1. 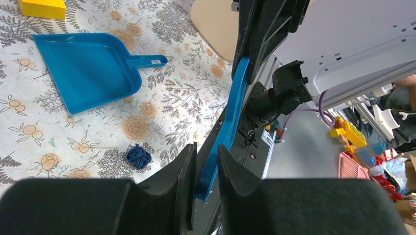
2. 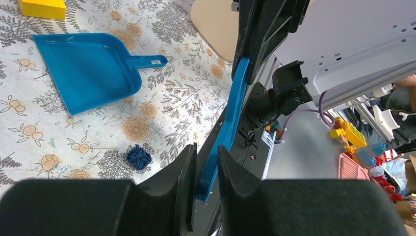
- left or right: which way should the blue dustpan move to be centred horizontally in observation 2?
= right
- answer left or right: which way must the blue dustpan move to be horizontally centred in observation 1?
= right
